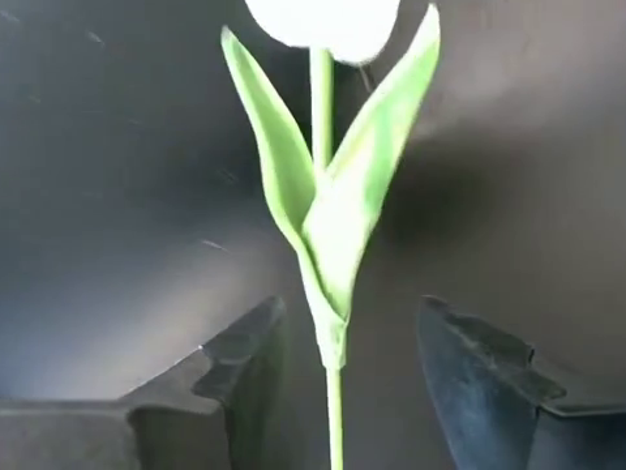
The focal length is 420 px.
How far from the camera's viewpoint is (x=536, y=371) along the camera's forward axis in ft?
0.216

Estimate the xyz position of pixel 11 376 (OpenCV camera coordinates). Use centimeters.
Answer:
(-10.3, 4.8, 14.3)

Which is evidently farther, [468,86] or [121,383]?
[121,383]

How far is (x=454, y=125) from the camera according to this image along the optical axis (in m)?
0.120

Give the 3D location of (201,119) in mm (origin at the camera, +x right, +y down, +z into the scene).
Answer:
(-31, -32, 119)

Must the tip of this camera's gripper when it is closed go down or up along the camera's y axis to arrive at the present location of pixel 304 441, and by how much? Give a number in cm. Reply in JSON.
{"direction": "down", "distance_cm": 5.5}

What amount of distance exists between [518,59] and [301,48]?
5.9cm

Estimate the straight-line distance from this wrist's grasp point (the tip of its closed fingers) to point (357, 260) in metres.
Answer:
0.014

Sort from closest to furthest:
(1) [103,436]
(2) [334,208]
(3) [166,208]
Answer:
(1) [103,436]
(2) [334,208]
(3) [166,208]

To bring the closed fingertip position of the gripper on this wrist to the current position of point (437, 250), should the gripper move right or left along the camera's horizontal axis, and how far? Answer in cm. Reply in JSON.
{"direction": "right", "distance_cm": 2.8}

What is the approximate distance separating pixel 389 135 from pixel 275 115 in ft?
0.097

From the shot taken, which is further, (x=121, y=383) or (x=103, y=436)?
(x=121, y=383)

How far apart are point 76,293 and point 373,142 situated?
0.104m

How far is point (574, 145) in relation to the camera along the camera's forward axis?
122mm

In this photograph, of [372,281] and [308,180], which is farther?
[372,281]

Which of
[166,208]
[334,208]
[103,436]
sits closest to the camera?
[103,436]

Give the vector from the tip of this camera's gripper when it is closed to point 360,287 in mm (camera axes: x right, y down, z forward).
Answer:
(4, -3, 25)

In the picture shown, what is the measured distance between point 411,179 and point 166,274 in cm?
8.1

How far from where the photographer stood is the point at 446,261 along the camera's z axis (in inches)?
5.21

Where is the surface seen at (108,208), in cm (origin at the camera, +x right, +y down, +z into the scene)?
(-6.1, -0.8, 12.6)

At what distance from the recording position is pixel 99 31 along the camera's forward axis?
0.367 ft

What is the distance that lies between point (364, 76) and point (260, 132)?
32 millimetres

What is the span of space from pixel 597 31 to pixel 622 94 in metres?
0.019

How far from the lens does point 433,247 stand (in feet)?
0.429

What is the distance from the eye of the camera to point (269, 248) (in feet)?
0.429

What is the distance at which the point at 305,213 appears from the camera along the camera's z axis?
11.0 cm

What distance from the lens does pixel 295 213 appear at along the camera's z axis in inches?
4.31
